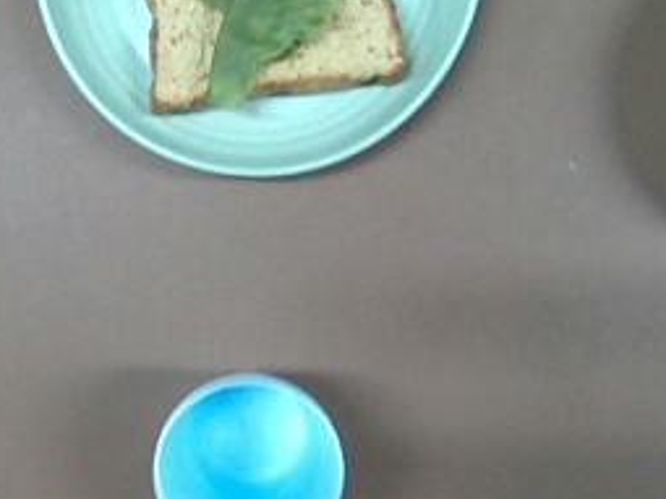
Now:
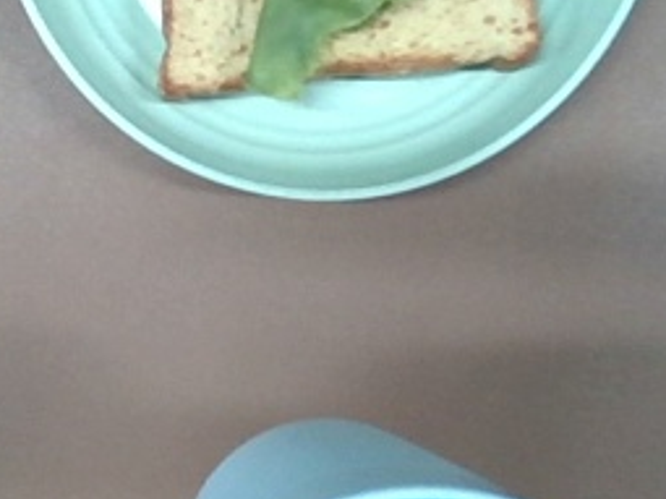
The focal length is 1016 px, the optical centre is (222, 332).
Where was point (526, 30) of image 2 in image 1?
[396, 55]
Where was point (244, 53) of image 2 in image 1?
[205, 78]
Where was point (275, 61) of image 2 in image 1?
[225, 82]
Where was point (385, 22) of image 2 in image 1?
[300, 54]
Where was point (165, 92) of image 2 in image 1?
[154, 108]
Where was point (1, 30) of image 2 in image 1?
[41, 72]
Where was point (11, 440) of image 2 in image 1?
[52, 362]
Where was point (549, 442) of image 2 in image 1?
[440, 351]
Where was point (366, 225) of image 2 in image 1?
[299, 198]
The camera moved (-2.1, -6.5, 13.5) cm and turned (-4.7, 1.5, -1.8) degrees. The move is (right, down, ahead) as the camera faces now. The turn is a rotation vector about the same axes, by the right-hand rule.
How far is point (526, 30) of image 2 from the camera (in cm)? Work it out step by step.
Match in image 1: (396, 55)
Lens distortion: small
With the camera's turn undone = (396, 55) rotated by (4.7, -1.5, 1.8) degrees = (383, -30)
Parallax in x = 383 - 526 = -143 px
Pixels from centre = 383 - 222 = 161 px
Depth = (focal length · move right - pixels from centre · move ahead) / parallax = (1016 · (-2.1) - 161 · 13.5) / (-143) = (-2133.6 - 2173.5) / (-143) = -4307.1 / (-143) = 30.1 cm
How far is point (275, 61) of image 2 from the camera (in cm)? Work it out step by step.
Match in image 1: (225, 82)
Lens distortion: small
With the camera's turn undone = (225, 82) rotated by (4.7, -1.5, 1.8) degrees = (208, -9)
Parallax in y = -9 - 61 = -70 px
Pixels from centre = -9 - 332 = -341 px
Depth = (focal length · move down - pixels from centre · move ahead) / parallax = (1016 · (-6.5) - (-341) · 13.5) / (-70) = (-6604 - (-4603.5)) / (-70) = -2000.5 / (-70) = 28.6 cm
